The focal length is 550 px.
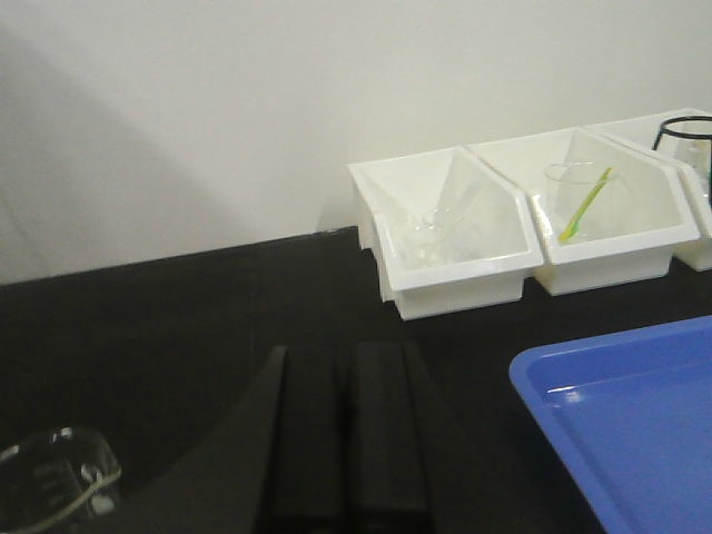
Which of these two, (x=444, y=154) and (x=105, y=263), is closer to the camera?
(x=444, y=154)

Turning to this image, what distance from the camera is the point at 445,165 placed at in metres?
0.719

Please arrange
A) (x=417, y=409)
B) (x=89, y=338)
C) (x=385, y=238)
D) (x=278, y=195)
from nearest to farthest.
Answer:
(x=417, y=409) → (x=385, y=238) → (x=89, y=338) → (x=278, y=195)

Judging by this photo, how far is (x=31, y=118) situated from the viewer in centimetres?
69.2

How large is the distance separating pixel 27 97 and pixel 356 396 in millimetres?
739

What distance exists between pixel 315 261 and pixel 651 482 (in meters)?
0.432

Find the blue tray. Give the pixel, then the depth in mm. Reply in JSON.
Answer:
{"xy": [629, 428], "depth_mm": 417}

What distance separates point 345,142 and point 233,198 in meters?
0.176

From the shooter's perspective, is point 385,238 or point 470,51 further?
point 470,51

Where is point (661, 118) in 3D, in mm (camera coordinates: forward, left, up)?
(742, -413, 165)

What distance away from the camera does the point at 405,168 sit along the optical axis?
2.358ft

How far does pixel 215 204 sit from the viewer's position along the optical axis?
2.541 feet

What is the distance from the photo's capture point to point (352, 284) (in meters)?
0.649

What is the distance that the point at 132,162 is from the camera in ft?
2.409

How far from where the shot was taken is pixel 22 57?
26.11 inches

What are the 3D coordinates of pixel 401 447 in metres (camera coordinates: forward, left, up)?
(0.082, -0.008, -0.030)

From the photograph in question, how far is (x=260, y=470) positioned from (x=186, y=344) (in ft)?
1.742

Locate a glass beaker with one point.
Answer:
(51,490)

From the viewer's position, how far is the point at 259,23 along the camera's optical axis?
0.685 metres
